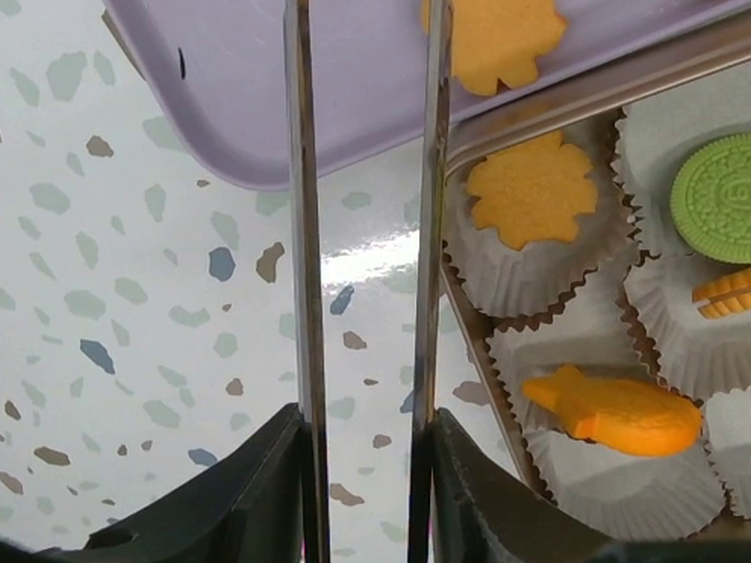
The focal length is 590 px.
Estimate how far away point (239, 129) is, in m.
0.22
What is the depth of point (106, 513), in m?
0.34
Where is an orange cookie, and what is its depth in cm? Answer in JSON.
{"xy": [506, 26], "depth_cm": 17.8}
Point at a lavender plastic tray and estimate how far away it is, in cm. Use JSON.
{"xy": [206, 6], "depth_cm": 20.1}
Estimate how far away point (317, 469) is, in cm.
13.2
